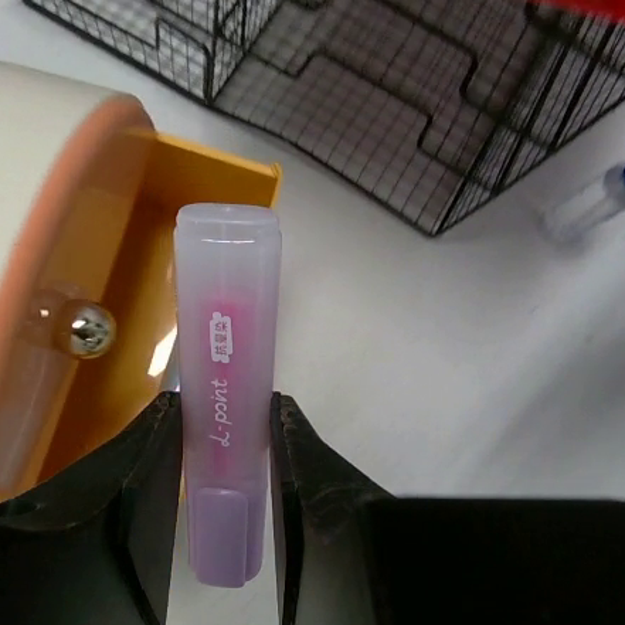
In the real world, how wide is the pink highlighter @ (227, 333)? Report lengths in cm. Tell me briefly.
Answer: 2.2 centimetres wide.
I want to know how far the pink highlighter @ (227, 333) is from the camera. Report lengths in cm. Answer in a sentence.
Answer: It's roughly 13.0 centimetres from the lens.
